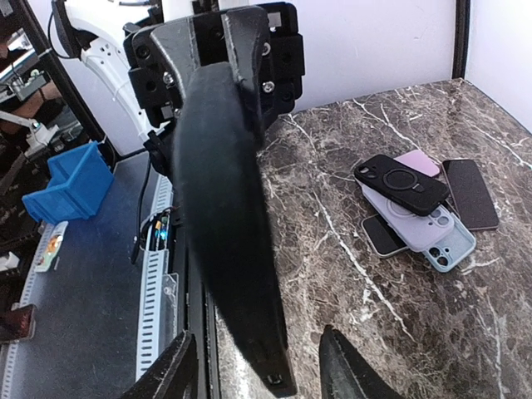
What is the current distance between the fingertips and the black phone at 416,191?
Approximately 357 mm.

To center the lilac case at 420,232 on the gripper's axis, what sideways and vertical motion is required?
210 mm right, 93 mm down.

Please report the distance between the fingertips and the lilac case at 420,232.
Approximately 318 mm.

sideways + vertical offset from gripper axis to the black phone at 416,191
224 mm right, 58 mm down.

